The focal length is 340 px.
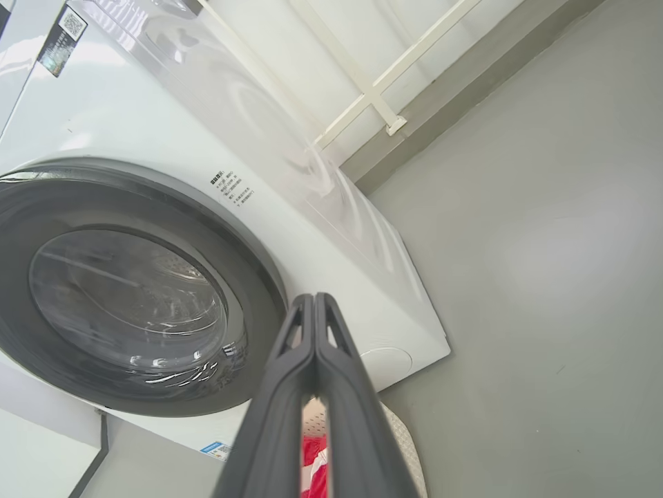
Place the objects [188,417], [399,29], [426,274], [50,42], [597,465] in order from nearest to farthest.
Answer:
[50,42] < [597,465] < [188,417] < [426,274] < [399,29]

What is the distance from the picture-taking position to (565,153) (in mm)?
695

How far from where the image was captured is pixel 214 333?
53.3cm

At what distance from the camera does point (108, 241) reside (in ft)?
1.33

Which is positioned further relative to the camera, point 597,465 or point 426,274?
point 426,274

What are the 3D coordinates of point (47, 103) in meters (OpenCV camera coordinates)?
(-0.296, -0.152, 0.315)

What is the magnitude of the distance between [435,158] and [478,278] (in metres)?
0.52

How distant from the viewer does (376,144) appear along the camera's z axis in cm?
117.4

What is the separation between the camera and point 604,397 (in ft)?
1.33

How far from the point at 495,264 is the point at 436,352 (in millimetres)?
207

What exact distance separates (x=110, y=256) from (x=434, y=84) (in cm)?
117.7

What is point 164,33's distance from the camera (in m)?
0.41

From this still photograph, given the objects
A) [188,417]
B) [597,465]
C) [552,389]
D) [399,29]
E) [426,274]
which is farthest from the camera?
[399,29]

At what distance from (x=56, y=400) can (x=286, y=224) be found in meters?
1.49

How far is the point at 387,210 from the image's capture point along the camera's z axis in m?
1.04

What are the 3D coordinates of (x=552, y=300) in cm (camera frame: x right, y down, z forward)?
(32.4, 7.6, 52.4)

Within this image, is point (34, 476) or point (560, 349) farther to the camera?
point (34, 476)

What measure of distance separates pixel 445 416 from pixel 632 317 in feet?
0.91

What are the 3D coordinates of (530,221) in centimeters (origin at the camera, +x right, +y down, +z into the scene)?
(36.2, -5.0, 65.0)

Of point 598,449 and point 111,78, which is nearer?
point 111,78

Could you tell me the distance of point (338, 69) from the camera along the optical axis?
43.89 inches

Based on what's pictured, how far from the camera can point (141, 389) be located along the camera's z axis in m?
0.54

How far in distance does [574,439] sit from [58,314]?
71.5 centimetres
